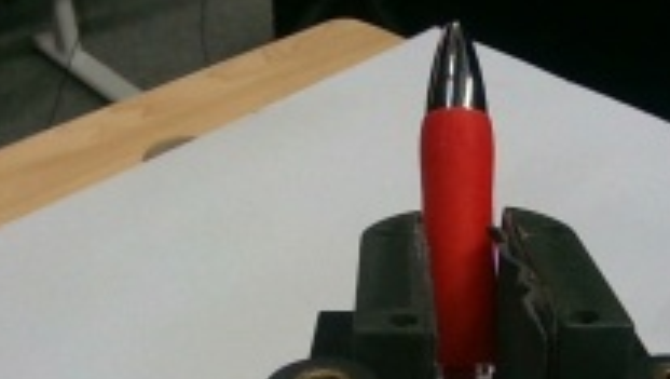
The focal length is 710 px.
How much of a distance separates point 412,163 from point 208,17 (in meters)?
1.819

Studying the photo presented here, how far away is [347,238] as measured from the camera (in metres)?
0.371

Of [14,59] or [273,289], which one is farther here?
[14,59]

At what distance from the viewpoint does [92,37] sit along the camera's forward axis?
1.992 meters

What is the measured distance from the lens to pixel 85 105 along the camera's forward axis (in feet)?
5.611

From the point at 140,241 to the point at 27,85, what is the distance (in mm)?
1568

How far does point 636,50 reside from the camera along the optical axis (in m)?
0.891

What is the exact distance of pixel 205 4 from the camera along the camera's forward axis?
7.230 feet

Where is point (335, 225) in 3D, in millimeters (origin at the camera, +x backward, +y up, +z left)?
(-379, -20, -1)

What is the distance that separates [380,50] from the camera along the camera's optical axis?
1.958 feet

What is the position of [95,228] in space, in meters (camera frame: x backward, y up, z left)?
(-0.371, -0.021, 0.121)

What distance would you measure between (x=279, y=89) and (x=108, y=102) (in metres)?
1.271

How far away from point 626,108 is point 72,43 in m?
1.563

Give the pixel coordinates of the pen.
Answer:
(454, 166)

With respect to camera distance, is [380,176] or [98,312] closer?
[98,312]

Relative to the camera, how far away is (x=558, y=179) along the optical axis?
0.420 meters

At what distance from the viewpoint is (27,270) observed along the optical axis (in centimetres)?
34.3

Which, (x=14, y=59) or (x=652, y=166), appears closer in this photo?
(x=652, y=166)
